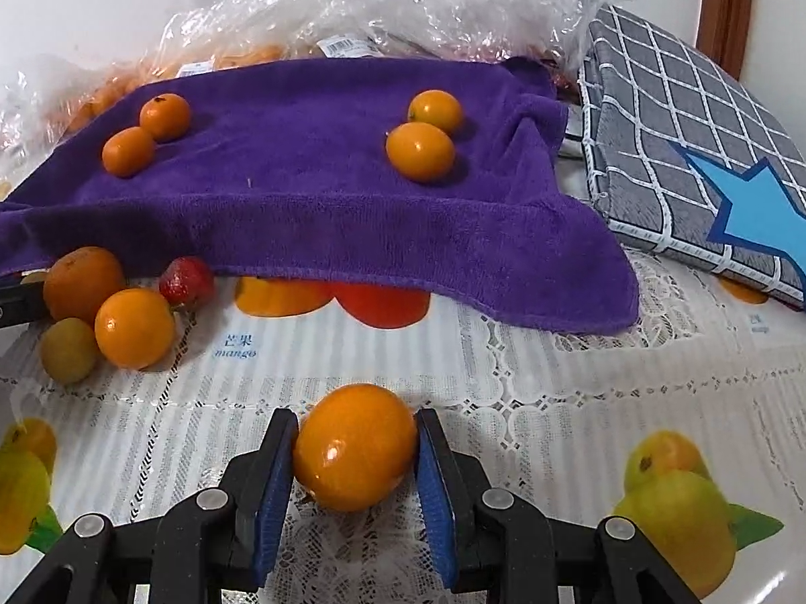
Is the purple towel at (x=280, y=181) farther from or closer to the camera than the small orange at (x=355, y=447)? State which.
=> farther
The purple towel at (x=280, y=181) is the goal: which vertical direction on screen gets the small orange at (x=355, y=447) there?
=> up
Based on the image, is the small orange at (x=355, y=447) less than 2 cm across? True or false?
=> false
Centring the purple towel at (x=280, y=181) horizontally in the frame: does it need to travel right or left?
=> right
